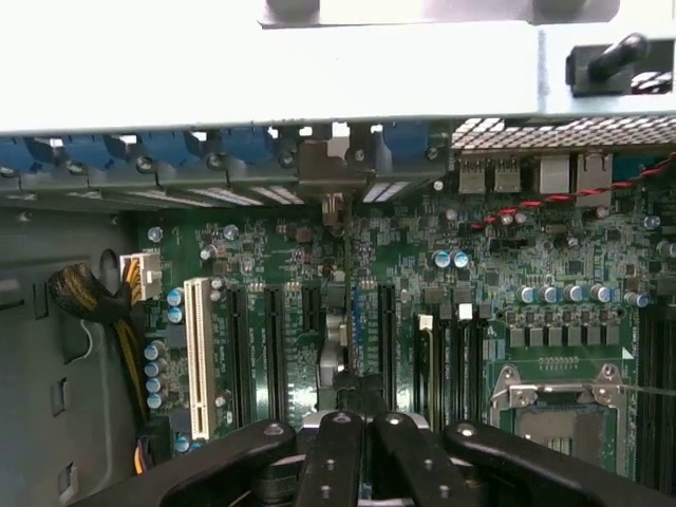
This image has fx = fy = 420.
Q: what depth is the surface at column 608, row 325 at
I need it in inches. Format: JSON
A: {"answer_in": 9}
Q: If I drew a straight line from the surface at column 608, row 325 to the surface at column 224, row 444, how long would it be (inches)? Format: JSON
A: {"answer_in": 9}
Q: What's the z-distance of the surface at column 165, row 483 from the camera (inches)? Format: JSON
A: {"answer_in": 3}
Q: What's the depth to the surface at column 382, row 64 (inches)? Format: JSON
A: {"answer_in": 3}
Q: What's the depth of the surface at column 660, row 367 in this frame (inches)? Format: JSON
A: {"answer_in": 9}
